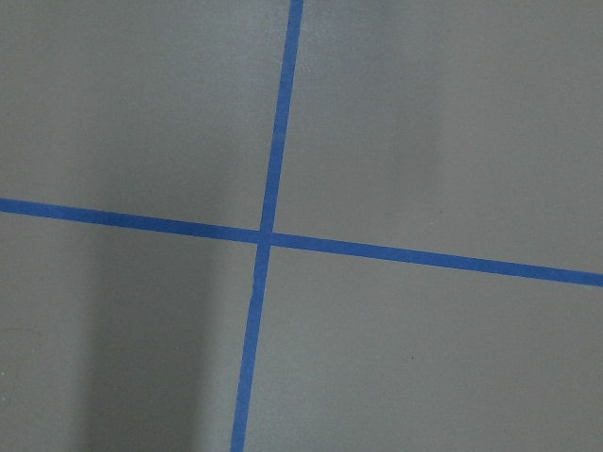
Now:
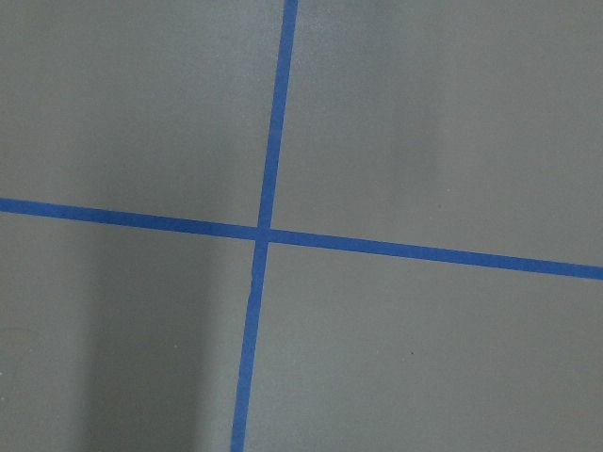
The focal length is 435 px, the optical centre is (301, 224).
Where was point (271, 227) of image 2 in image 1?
[274, 231]
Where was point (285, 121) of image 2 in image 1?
[288, 126]
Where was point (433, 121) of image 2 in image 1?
[436, 128]
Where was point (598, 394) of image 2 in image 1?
[597, 400]
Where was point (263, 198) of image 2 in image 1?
[266, 201]
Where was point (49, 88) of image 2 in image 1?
[55, 90]
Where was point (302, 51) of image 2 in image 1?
[307, 56]
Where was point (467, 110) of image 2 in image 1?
[469, 117]
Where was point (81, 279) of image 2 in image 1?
[84, 280]
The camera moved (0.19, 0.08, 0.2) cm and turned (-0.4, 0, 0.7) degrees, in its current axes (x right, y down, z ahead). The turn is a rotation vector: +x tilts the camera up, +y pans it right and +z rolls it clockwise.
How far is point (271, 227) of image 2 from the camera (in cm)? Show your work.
Same point in image 1: (274, 231)
Lens distortion: small
With the camera's turn undone = (274, 231) rotated by (0.4, 0, -0.7) degrees = (274, 228)
Shift in x = 274 - 271 = 3 px, too small to triangulate
Estimated depth ≈ 33.4 cm
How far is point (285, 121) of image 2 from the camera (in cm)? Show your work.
Same point in image 1: (288, 126)
Lens distortion: small
With the camera's turn undone = (288, 126) rotated by (0.4, 0, -0.7) degrees = (287, 123)
Shift in x = 287 - 285 = 2 px, too small to triangulate
Estimated depth ≈ 33.4 cm
